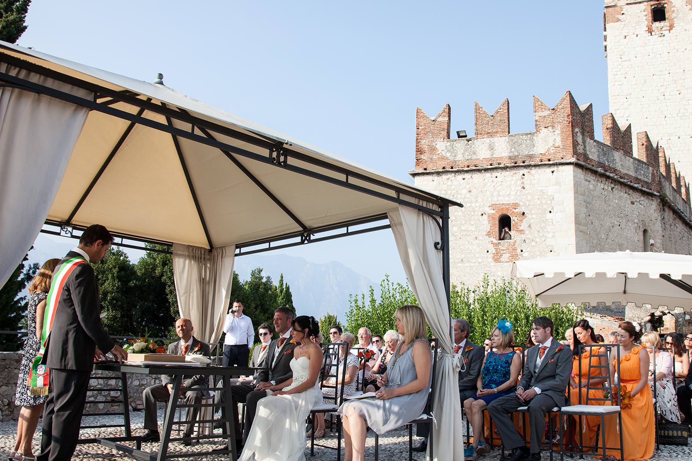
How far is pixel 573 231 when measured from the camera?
16426mm

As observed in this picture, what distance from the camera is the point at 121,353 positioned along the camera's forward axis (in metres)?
4.40

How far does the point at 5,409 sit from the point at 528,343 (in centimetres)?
719

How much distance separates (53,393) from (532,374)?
4.38m

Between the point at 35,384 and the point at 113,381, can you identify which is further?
the point at 113,381

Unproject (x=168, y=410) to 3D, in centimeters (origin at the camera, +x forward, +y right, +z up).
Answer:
(408, -124, -126)

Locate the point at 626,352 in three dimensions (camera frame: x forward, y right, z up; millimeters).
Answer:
(6178, 3107, -1349)

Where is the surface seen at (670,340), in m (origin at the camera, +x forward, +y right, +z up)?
(8.34, 4.87, -1.65)

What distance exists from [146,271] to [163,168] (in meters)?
20.8

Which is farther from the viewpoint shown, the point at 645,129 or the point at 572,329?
the point at 645,129

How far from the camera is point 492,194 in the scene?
690 inches

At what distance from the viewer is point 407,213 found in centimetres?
559

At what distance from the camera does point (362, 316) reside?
53.8 ft

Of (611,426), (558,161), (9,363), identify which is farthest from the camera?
(558,161)

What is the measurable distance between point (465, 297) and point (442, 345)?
1139 cm

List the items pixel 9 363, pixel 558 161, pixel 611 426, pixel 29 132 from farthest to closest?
pixel 558 161
pixel 9 363
pixel 611 426
pixel 29 132

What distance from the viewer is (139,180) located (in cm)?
727

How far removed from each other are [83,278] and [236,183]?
3.32 meters

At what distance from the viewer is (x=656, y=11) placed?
26.4 metres

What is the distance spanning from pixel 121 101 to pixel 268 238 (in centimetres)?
434

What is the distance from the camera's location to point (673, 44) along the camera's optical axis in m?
25.8

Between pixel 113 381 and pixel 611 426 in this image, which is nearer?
pixel 611 426

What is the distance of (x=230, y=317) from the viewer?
8.77 meters
